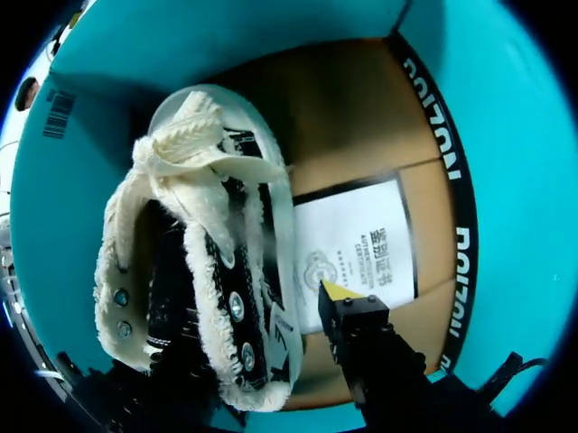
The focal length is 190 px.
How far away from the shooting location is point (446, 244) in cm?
12.3

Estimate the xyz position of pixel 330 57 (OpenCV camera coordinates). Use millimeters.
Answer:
(38, -144, 130)

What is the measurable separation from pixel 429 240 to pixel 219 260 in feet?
0.508

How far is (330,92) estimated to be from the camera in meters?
0.134

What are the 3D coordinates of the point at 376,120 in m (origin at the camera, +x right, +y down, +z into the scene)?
(0.069, -0.075, 0.130)

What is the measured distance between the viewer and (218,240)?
0.064 m

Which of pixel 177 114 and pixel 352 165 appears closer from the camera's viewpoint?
pixel 177 114

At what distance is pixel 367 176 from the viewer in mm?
134

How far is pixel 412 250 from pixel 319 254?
0.078 m

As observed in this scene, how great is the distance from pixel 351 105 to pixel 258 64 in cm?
9.6

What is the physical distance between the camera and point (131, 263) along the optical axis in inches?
2.70

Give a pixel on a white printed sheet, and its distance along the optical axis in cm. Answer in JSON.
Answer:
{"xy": [361, 244], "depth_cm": 13.7}

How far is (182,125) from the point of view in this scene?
62 millimetres

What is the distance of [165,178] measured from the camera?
0.062 meters

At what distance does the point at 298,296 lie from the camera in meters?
0.146

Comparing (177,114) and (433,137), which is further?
(433,137)

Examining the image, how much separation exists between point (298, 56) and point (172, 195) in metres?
0.166

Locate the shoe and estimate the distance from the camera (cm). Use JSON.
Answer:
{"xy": [199, 261], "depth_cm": 5.4}
